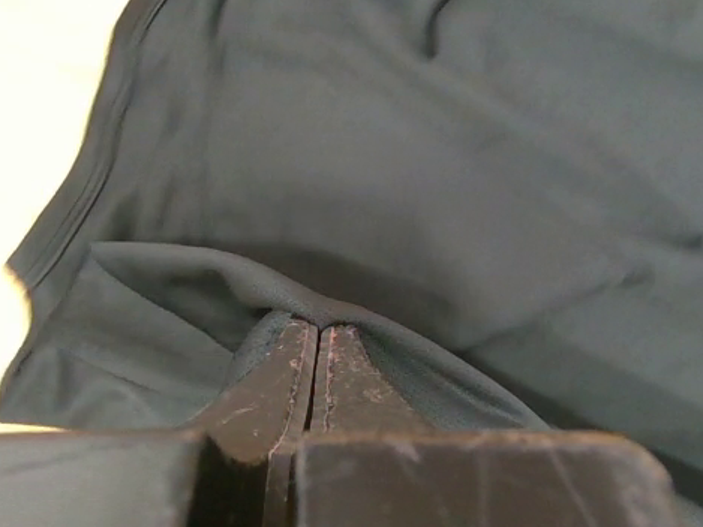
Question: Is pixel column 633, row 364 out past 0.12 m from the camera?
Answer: yes

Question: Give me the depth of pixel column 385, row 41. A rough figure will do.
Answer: Looking through the camera, pixel column 385, row 41 is about 0.20 m away.

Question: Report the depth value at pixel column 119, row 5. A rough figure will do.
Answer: From the lens, pixel column 119, row 5 is about 0.22 m away.

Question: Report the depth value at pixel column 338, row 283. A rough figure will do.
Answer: In camera coordinates, pixel column 338, row 283 has a depth of 0.22 m.

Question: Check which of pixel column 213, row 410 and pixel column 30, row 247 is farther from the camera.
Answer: As for pixel column 213, row 410 and pixel column 30, row 247, the farther away is pixel column 30, row 247.

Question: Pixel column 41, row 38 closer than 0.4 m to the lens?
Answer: yes

